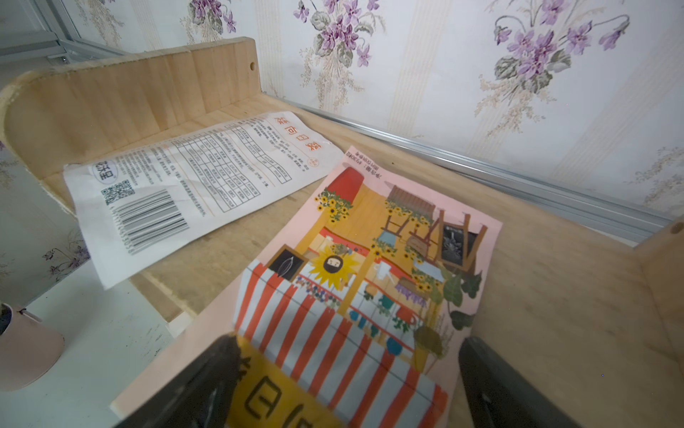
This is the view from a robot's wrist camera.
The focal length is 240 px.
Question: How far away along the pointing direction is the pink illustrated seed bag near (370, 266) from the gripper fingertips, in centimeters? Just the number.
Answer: 5.1

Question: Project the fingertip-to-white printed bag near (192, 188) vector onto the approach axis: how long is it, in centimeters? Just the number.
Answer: 8.7

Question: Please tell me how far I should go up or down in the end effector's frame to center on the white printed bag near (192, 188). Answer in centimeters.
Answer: 2.9 up

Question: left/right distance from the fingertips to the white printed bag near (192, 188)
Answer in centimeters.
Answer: 10.3 to the left

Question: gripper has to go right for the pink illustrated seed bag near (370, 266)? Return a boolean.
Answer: True

